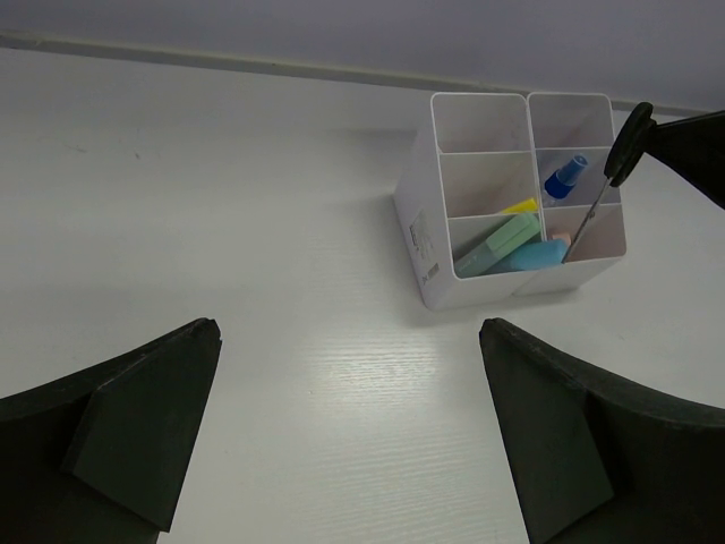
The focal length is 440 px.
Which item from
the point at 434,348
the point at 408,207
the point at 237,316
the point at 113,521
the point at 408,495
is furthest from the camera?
the point at 408,207

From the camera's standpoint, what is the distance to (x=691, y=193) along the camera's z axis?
599 mm

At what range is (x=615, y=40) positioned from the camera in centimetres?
58.4

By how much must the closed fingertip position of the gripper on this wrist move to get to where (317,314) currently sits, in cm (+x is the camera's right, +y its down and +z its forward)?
(-3.7, 1.6, 25.2)

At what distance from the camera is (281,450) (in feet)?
1.126

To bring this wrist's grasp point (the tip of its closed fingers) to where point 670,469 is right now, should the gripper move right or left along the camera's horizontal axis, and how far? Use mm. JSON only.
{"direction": "right", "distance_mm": 46}

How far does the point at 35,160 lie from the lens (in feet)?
1.342

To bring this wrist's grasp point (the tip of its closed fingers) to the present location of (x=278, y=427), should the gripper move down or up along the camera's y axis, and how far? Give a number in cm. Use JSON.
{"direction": "down", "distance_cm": 10.2}

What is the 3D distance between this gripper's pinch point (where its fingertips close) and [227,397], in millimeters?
241

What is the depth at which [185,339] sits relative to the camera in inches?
4.91

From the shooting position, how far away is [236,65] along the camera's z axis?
1.749 ft

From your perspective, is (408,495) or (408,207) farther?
(408,207)

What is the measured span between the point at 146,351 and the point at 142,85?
470mm

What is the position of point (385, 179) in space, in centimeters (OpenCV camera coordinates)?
(2.2, -10.9, 49.1)

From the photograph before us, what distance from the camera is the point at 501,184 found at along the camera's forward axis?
16.79 inches

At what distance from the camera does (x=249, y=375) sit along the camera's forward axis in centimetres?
36.4

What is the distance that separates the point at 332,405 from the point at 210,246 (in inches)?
7.19

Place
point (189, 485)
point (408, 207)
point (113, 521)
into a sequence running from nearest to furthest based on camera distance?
point (113, 521) → point (189, 485) → point (408, 207)

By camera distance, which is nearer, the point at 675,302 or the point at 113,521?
the point at 113,521

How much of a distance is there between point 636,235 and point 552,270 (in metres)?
0.217

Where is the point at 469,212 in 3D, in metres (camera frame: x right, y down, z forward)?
(0.108, -0.069, 0.461)

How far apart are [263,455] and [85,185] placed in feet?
0.972

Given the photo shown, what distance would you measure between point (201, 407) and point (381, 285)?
0.994ft

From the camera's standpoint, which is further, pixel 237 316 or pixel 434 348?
pixel 434 348

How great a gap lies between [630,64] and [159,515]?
2.489 feet

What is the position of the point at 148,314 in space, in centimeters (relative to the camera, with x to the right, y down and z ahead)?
(-18.1, 3.0, 36.9)

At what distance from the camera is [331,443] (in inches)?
13.90
